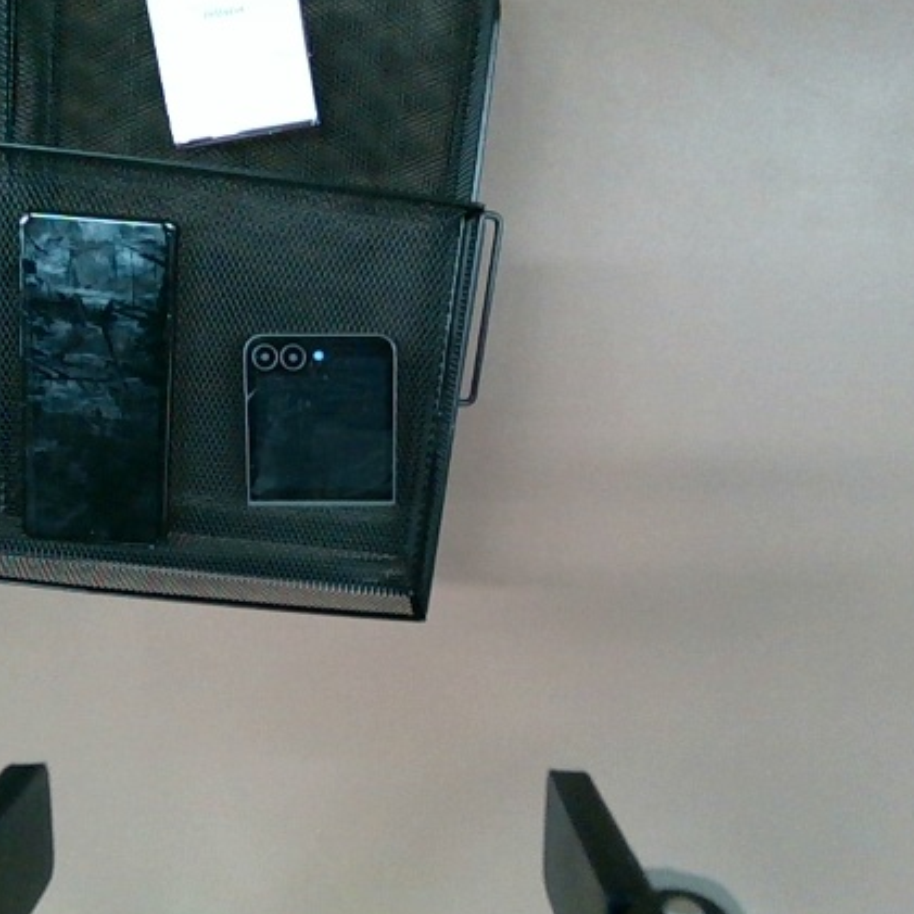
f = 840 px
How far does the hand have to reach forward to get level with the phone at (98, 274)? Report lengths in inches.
9
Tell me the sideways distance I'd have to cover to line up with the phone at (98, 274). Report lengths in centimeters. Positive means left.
11
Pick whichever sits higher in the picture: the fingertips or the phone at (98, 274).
the phone at (98, 274)
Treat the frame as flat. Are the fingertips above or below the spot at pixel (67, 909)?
above
